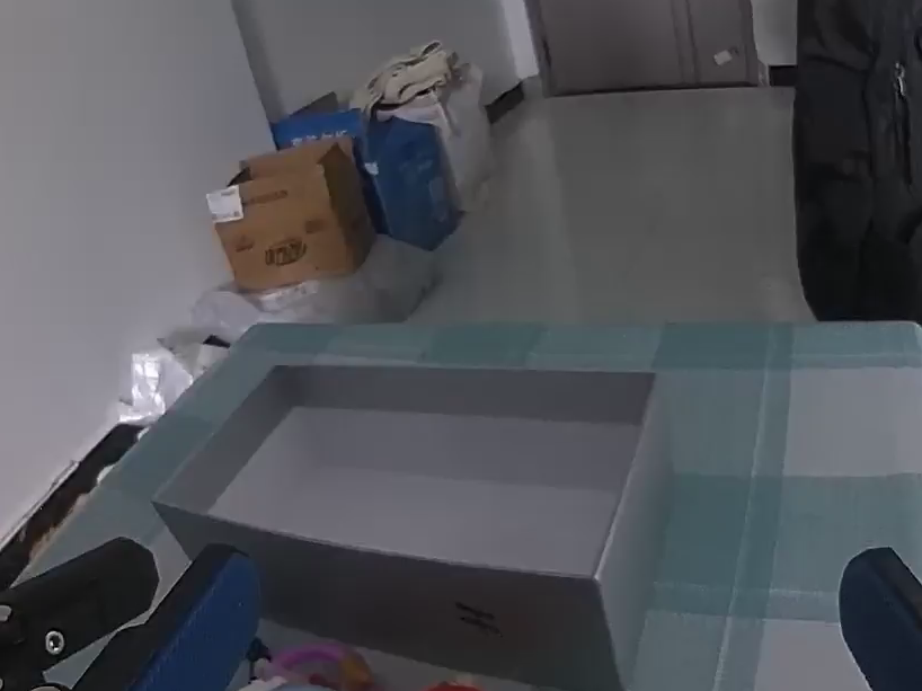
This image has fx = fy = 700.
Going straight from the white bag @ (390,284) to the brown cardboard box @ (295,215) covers 0.223 m.
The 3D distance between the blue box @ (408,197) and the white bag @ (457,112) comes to 0.293 m.
